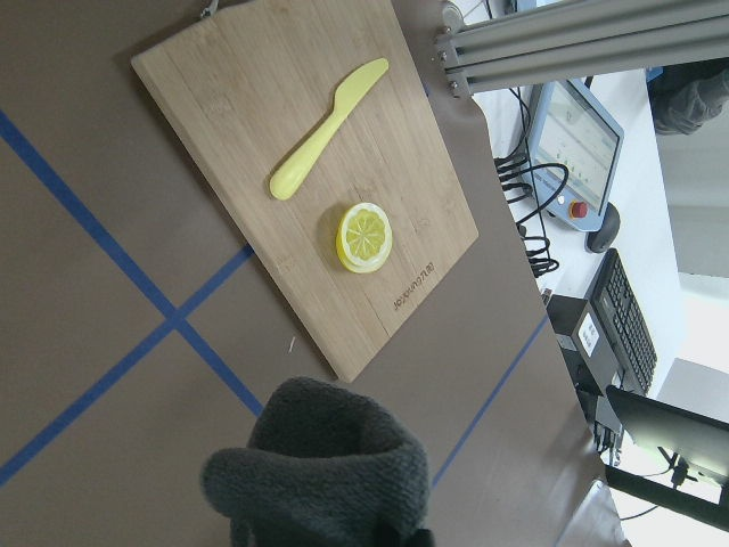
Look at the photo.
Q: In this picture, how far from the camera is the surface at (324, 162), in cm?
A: About 45.5 centimetres.
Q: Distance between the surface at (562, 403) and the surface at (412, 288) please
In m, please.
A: About 0.446 metres.
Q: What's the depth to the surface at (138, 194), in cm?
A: About 37.0 centimetres.
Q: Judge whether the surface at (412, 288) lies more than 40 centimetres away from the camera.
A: Yes.
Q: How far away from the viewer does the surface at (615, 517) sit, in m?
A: About 1.100 metres.
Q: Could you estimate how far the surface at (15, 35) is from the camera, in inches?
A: About 12.2 inches.
